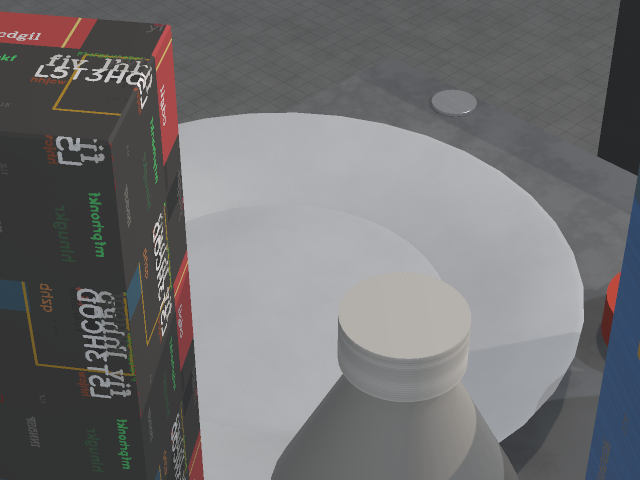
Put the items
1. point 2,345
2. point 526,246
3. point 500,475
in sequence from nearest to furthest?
point 500,475 → point 2,345 → point 526,246

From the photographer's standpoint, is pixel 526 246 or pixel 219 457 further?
pixel 526 246

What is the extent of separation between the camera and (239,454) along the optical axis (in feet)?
1.720

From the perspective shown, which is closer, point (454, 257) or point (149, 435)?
point (149, 435)

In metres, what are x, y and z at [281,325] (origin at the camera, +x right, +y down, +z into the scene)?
(-0.017, 0.037, 0.593)

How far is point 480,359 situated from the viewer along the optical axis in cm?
56.7

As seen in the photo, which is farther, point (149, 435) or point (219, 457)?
point (219, 457)

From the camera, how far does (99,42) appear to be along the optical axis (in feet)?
1.166

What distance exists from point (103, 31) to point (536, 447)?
26.8cm

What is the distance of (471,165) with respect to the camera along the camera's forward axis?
0.662 m

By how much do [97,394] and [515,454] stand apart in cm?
22.2

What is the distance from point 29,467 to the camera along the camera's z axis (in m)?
0.392

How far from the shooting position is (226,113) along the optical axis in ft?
7.500

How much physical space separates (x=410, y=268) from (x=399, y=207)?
0.042m

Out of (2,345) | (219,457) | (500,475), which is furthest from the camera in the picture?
(219,457)

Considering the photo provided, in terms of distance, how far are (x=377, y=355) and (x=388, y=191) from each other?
0.370m

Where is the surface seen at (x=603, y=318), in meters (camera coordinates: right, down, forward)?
(0.123, 0.034, 0.592)

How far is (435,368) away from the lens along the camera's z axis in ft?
0.982

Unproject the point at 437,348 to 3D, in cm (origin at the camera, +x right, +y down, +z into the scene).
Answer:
(2.6, 2.4, 29.8)

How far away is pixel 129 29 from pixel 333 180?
317 millimetres

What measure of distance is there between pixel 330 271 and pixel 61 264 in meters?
0.289

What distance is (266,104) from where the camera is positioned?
2.309 meters

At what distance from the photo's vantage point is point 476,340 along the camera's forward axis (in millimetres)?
579
